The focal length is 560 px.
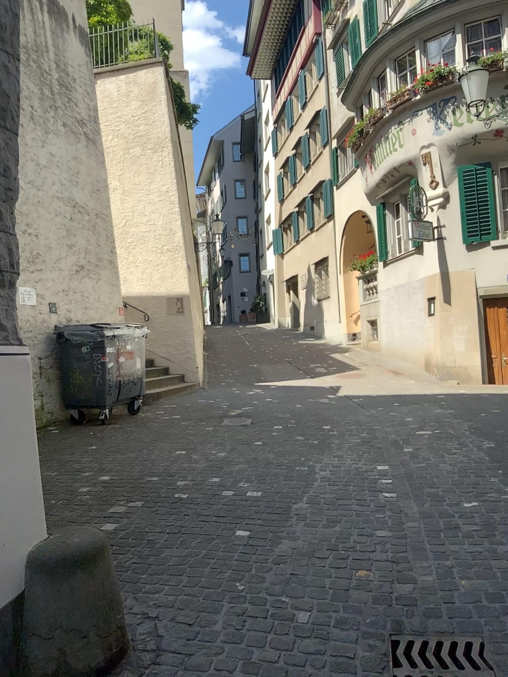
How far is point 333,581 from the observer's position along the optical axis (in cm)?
276

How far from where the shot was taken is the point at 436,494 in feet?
13.1

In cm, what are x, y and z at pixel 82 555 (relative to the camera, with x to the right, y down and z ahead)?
(-65, 82, 211)

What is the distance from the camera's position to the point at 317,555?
307 centimetres

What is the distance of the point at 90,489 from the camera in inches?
171

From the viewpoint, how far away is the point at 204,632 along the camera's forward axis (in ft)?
7.68

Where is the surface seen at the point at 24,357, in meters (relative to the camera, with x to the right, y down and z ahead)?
(-0.88, 0.08, 2.15)

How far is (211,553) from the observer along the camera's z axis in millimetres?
3133

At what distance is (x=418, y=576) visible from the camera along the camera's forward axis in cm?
279

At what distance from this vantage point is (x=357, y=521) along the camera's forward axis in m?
3.56

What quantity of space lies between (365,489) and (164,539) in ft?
5.30

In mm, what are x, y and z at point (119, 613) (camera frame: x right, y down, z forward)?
(-524, 1067, 2172)

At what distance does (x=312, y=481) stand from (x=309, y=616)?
2.03 metres

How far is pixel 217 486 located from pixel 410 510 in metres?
1.48

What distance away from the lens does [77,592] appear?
2.07 m
